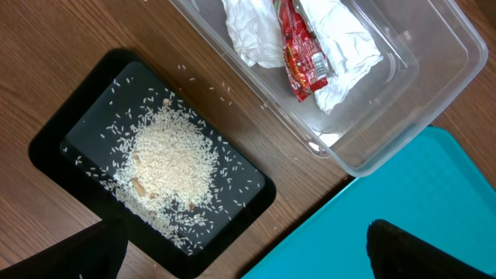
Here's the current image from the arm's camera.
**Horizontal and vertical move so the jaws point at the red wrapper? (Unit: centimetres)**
7.4 cm to the right and 1.6 cm up to line up with the red wrapper.

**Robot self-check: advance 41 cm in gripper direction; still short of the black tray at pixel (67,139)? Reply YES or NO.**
NO

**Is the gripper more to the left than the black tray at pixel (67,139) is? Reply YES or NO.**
NO

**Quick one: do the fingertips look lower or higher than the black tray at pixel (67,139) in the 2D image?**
The fingertips are lower in the 2D image.

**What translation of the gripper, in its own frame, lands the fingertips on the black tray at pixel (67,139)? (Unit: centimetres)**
The hand-frame displacement from the fingertips to the black tray at pixel (67,139) is 24.7 cm to the left, 7.6 cm down and 23.5 cm forward.

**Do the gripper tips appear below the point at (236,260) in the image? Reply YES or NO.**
NO.

